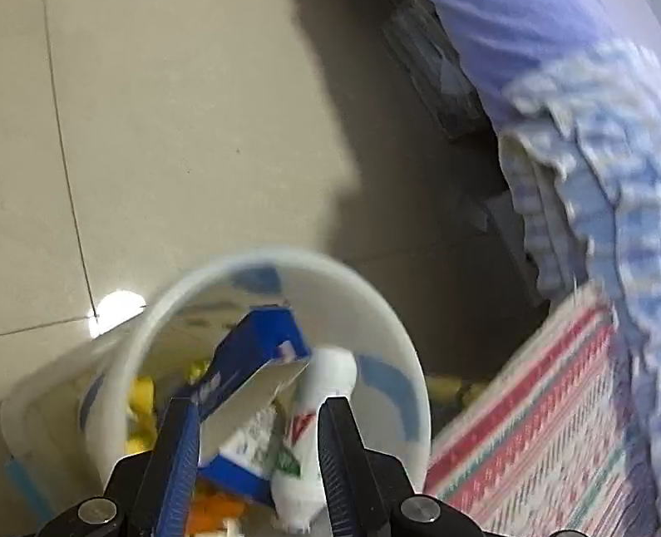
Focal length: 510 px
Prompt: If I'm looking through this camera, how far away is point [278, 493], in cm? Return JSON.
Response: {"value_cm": 27.9}

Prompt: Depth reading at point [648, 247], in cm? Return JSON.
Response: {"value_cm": 43.8}

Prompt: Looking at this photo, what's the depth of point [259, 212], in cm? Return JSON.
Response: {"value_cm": 64.1}

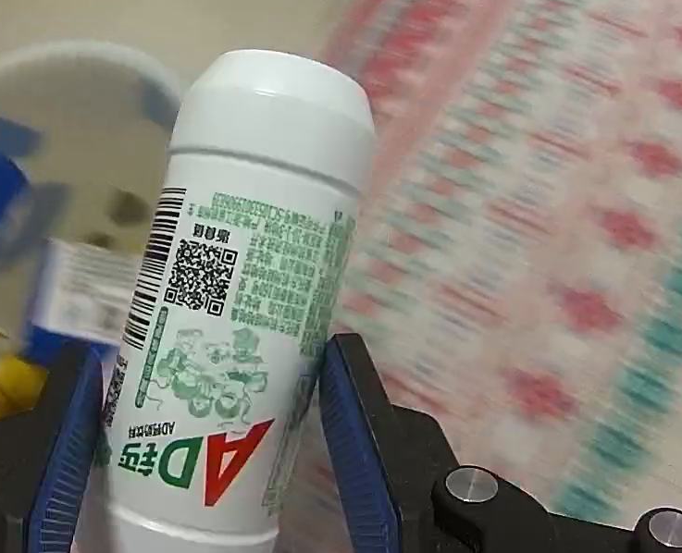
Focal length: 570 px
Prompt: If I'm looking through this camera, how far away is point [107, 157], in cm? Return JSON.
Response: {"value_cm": 29.7}

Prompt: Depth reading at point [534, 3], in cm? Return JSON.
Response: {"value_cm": 23.2}

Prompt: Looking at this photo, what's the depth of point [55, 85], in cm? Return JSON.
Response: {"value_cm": 25.8}

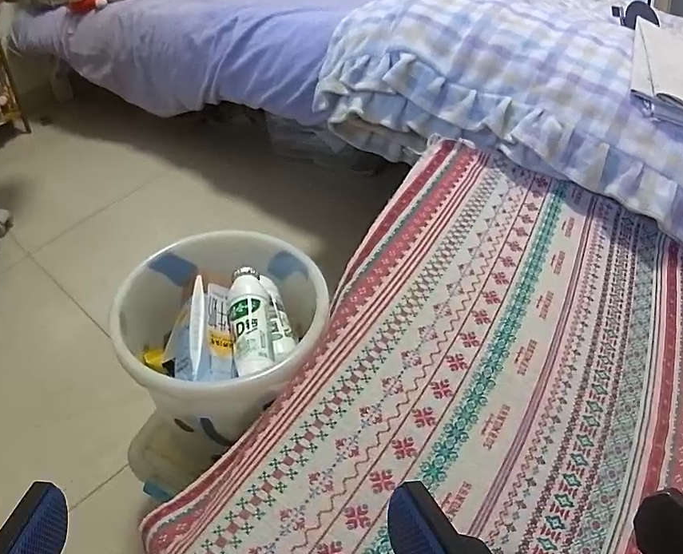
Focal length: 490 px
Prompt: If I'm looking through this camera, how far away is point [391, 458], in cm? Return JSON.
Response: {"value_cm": 29.8}

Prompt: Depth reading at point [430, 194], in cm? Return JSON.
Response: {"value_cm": 52.6}

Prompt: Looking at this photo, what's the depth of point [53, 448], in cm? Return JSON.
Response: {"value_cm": 59.1}

